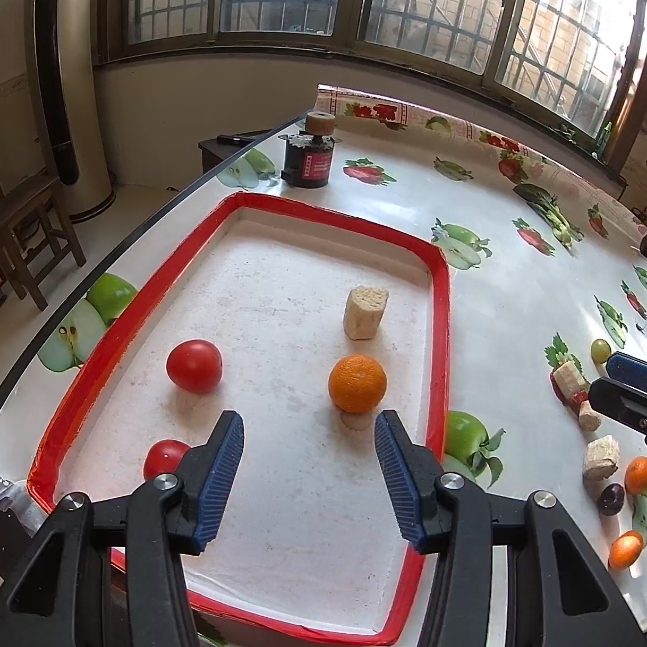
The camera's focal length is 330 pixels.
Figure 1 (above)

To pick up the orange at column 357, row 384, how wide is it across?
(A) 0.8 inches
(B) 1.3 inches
(B) 1.3 inches
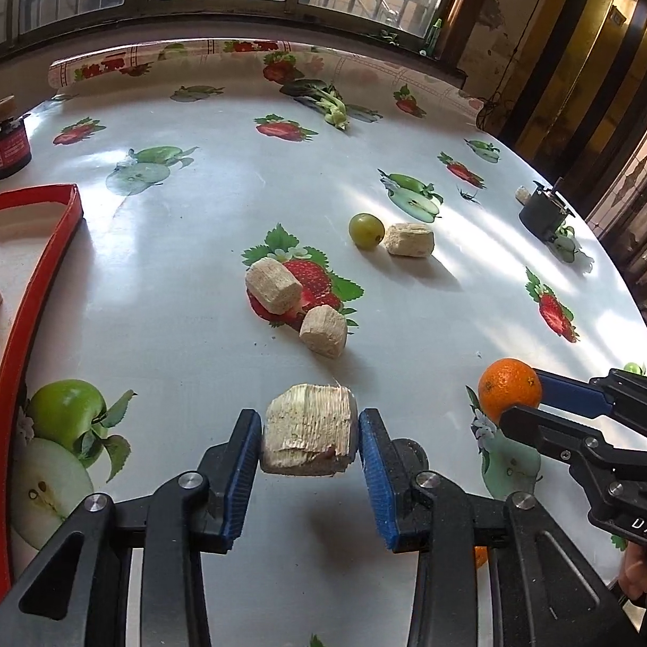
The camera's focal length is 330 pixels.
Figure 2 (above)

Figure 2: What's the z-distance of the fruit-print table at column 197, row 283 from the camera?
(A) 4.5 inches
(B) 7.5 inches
(B) 7.5 inches
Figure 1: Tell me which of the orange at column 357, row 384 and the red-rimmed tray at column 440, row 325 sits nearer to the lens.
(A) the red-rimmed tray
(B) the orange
(B) the orange
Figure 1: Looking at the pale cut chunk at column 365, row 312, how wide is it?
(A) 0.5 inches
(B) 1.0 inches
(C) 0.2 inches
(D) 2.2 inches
(B) 1.0 inches
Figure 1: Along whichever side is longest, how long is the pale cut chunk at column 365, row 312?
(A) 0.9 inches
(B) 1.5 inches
(B) 1.5 inches
